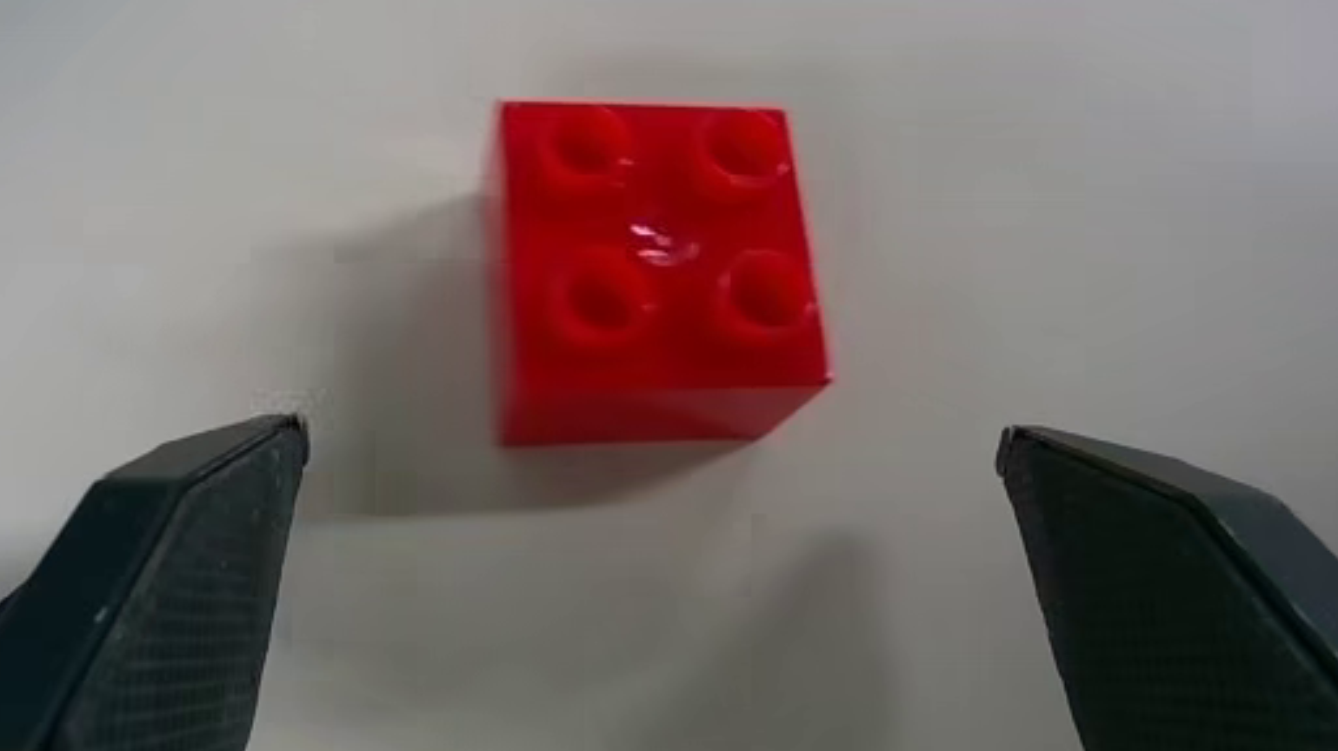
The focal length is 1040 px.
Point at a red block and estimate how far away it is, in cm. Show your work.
Pixel: (653, 267)
Edges: (663, 105), (663, 441)
Size in pixels = 441 - 105 = 336 px
Actual size ≈ 3.4 cm
Depth = focal length × actual size / size in pixels = 1040 × 3.4 / 336 = 10.5 cm
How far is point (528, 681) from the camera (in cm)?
10.2
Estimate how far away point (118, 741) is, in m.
0.062
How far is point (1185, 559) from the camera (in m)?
0.072
